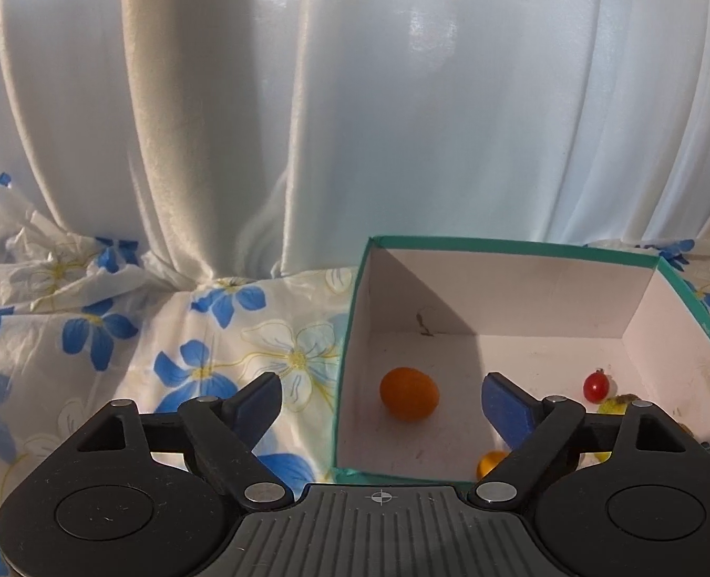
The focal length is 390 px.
- I'm trying to figure out how much farther back the point at (454, 198) is than the point at (504, 557). Any idea?
- 14.4 in
- Camera-to-point at (534, 255) range?
- 12.3 in
- Does the point at (285, 410) fall at a range of less than 5 in from the camera?
- No
- At what distance from the camera does the point at (482, 321) appear?
- 14.2 in
